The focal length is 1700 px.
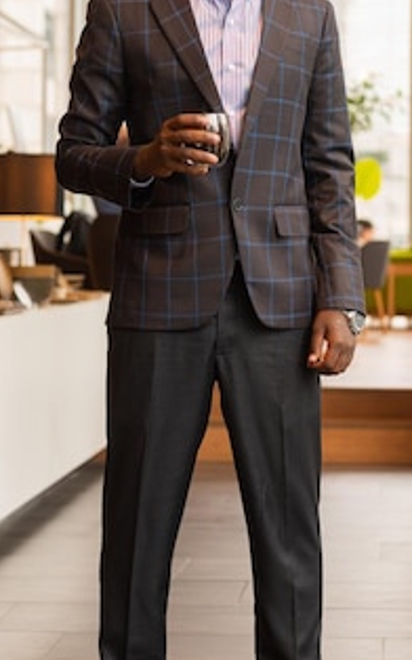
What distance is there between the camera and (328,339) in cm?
260

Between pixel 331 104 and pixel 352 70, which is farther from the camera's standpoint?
pixel 352 70

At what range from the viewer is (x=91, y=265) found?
7.60 meters

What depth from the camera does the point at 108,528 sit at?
2.68m

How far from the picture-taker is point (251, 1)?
2.63 m

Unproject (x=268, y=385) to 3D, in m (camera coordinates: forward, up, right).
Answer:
(2.62, -0.09, 0.10)

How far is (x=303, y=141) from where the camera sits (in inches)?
106

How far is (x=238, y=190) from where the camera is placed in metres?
2.54

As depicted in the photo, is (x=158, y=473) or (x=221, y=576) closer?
(x=158, y=473)

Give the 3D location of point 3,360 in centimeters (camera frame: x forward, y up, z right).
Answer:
(482, -9, -58)

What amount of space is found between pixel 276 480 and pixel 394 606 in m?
1.57

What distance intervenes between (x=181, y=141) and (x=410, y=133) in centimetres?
1111

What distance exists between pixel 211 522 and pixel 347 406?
191 centimetres

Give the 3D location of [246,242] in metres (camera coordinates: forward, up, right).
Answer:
(2.55, 0.13, 0.06)

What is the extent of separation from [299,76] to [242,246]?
0.96ft

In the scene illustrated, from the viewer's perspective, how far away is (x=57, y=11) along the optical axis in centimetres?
1433

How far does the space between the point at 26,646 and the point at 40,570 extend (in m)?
0.87

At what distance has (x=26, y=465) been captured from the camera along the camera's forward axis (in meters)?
5.10

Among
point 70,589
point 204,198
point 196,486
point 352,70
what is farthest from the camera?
point 352,70

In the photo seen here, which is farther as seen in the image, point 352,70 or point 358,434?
point 352,70

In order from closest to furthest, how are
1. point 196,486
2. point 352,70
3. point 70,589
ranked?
point 70,589 → point 196,486 → point 352,70

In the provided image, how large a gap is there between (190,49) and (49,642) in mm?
1647

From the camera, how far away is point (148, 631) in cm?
267
